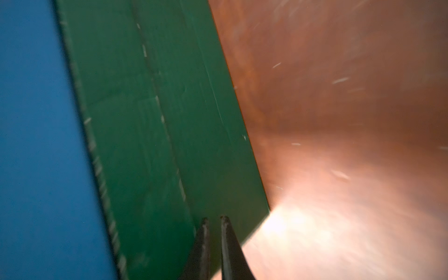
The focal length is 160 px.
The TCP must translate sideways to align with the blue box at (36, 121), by eight centimetres to the left.
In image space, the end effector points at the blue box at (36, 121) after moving up.
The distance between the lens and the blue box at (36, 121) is seven centimetres.
